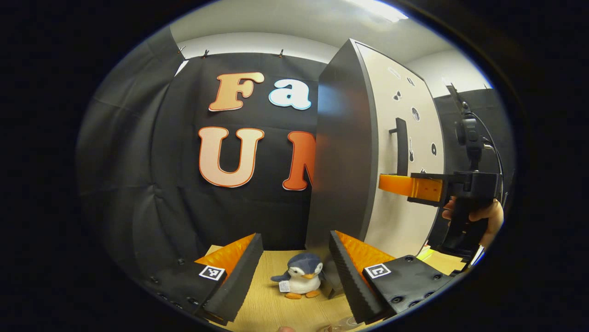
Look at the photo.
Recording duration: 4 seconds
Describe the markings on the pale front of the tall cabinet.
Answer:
The pale front has scattered dark, irregular spots on it.
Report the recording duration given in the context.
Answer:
4 seconds
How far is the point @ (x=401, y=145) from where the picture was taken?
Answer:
215 mm
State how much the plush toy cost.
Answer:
Can't tell from the photo
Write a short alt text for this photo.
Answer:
Gripper facing a plush penguin
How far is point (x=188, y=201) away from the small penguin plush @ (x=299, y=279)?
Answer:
652 mm
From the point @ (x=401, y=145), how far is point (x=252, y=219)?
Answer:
670 mm
